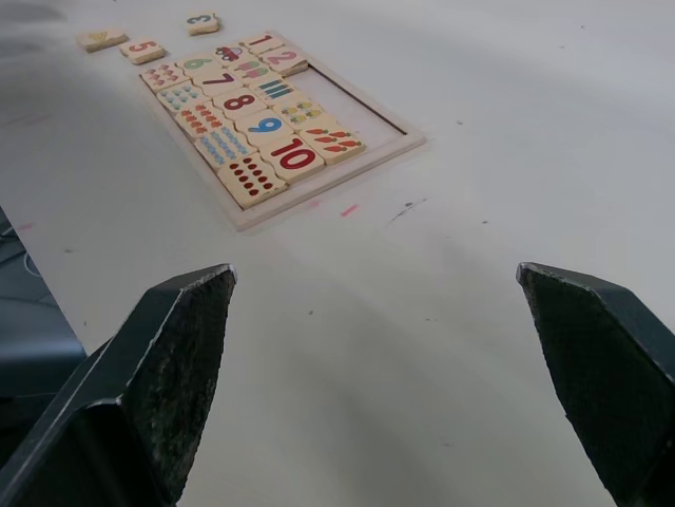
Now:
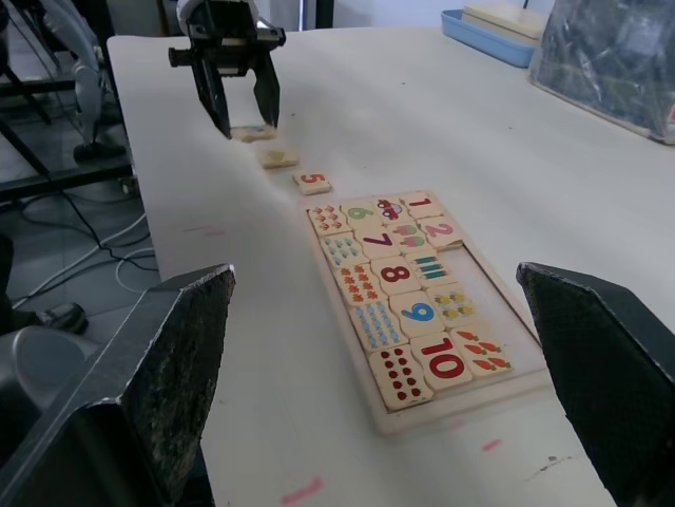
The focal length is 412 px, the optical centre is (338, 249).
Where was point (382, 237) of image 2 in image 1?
[223, 76]
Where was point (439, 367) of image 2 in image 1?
[290, 161]
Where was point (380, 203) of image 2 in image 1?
[218, 50]
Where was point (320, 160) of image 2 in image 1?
[149, 30]
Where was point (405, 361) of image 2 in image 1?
[255, 166]
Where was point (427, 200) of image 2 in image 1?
[268, 36]
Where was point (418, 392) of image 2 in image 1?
[270, 185]
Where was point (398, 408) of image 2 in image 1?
[252, 203]
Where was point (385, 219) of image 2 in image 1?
[225, 62]
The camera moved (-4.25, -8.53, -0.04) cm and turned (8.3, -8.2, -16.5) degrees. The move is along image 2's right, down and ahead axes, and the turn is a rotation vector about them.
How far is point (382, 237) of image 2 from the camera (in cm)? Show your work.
Match in image 1: (223, 76)
Lens distortion: small
Corrected for the turn = (223, 76) rotated by (-8.3, 8.2, 16.5) degrees = (329, 130)
Shift in y = 130 - 237 = -107 px
Pixels from centre = 130 - 249 = -119 px
Depth = (focal length × move down - pixels from centre × move ahead) / shift = (412 × (-8.53) - (-119) × (-0.04)) / (-107) = (-3514.36 - 4.76) / (-107) = -3519.12 / (-107) = 32.9 cm
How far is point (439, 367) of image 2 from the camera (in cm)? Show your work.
Match in image 1: (290, 161)
Lens distortion: small
Corrected for the turn = (290, 161) rotated by (-8.3, 8.2, 16.5) degrees = (367, 220)
Shift in y = 220 - 367 = -147 px
Pixels from centre = 220 - 249 = -29 px
Depth = (focal length × move down - pixels from centre × move ahead) / shift = (412 × (-8.53) - (-29) × (-0.04)) / (-147) = (-3514.36 - 1.16) / (-147) = -3515.52 / (-147) = 23.9 cm
